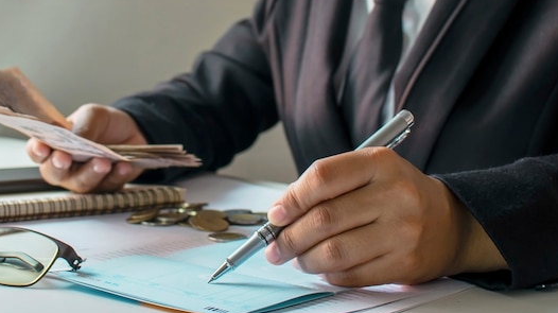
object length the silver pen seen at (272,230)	14 cm.
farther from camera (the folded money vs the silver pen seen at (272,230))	The folded money.
